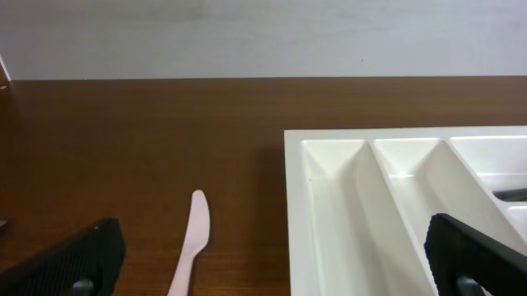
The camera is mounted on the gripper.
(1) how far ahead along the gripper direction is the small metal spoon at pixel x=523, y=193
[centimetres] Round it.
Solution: 20 cm
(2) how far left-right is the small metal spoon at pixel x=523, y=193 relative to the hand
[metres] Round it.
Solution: right by 0.27 m
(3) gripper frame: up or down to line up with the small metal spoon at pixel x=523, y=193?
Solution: down
